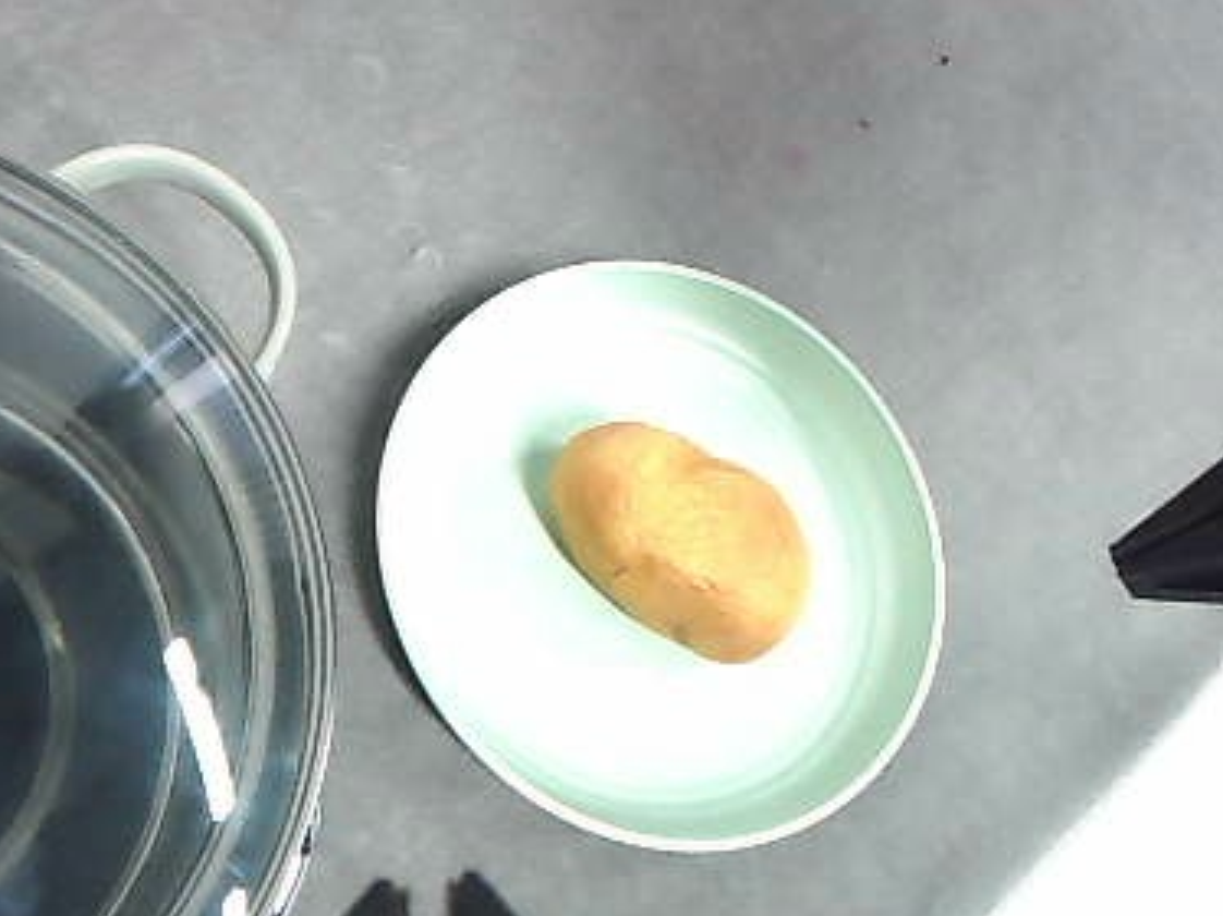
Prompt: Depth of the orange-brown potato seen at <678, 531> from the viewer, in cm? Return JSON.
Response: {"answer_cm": 47.2}

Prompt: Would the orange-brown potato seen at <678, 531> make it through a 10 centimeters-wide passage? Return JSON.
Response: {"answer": true}

